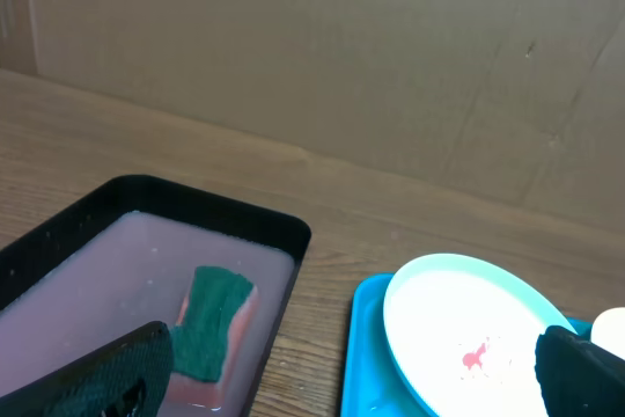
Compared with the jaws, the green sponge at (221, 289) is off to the left.
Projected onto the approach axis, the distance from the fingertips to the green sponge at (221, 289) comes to 148 millimetres.
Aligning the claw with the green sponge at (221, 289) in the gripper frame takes 96 millimetres to the left and 99 millimetres down.
